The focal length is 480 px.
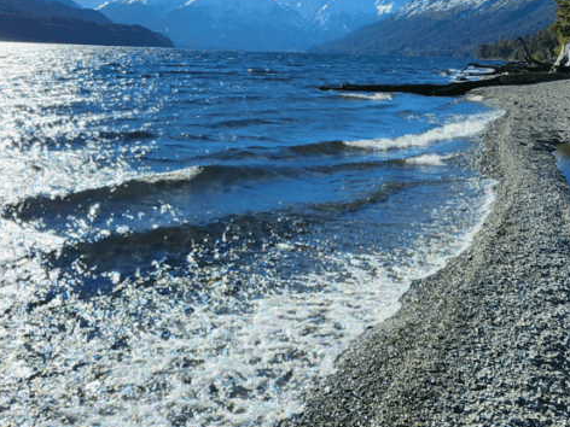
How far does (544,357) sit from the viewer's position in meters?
4.63

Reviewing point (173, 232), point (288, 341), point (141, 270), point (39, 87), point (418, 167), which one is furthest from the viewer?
point (39, 87)

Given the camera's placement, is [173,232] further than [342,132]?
No

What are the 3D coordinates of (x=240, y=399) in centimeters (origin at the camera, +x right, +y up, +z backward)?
(-38, -169, -477)

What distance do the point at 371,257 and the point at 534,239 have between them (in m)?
2.66

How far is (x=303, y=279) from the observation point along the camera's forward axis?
24.3ft

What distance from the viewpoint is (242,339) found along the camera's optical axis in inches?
229

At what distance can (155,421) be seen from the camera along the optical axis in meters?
4.53

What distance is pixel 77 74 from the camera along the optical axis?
60.1m

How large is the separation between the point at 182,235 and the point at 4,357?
4.06 metres

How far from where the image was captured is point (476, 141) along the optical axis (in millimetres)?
17456

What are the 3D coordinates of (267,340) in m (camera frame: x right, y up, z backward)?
(-0.17, -1.42, -5.78)

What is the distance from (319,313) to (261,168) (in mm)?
8455

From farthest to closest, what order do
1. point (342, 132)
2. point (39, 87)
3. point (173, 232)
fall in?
point (39, 87) > point (342, 132) > point (173, 232)

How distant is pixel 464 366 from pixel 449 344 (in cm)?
44

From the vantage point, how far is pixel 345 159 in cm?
1567

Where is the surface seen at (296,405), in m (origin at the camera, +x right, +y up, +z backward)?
(0.13, -1.70, -4.59)

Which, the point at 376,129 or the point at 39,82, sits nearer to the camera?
the point at 376,129

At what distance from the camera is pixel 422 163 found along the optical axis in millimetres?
14502

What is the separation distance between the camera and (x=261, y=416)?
4481mm

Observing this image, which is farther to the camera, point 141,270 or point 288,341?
point 141,270

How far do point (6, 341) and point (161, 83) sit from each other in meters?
43.9

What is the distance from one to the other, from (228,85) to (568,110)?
31.8 meters
